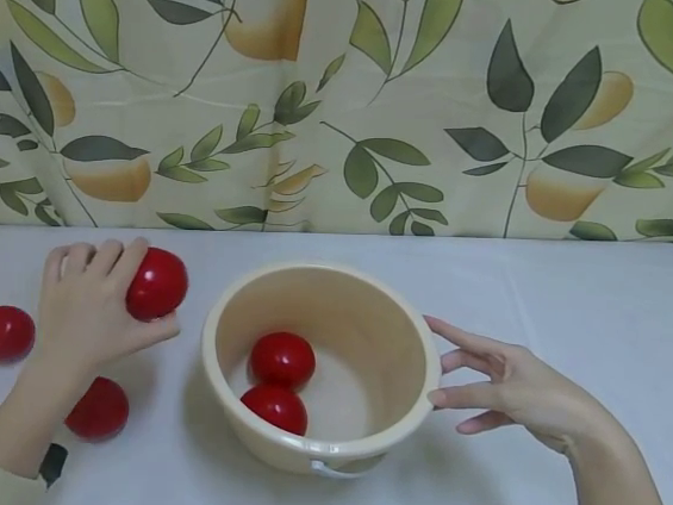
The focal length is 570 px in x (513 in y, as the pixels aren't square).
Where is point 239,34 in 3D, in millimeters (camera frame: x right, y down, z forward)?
(-86, -224, 509)

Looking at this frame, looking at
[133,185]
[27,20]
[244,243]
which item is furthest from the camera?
[244,243]

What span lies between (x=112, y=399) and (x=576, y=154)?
1.874 feet

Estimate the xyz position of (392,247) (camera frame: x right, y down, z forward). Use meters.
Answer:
(0.067, -0.009, 0.781)

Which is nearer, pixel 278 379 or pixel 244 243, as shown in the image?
pixel 278 379

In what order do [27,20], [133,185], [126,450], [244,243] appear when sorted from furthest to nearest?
[244,243] > [133,185] > [126,450] > [27,20]

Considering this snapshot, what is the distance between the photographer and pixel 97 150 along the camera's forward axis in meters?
0.60

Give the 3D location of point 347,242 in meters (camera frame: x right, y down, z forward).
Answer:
(0.012, -0.014, 0.775)

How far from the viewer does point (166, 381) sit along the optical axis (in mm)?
595

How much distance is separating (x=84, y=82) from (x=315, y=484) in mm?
486

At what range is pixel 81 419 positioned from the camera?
546mm

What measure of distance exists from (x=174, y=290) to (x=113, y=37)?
265 millimetres

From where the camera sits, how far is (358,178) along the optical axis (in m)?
0.70

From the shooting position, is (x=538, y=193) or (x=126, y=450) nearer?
(x=126, y=450)

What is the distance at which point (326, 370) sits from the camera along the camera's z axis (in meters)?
0.62

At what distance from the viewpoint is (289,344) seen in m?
0.62

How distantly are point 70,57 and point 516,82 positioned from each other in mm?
424

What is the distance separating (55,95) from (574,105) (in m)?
0.53

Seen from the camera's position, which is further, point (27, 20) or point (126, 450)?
point (126, 450)

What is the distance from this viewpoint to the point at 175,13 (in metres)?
0.47

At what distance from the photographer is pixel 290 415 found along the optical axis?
1.873 feet

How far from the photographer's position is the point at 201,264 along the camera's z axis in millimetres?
684

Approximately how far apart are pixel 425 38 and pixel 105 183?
1.283 ft
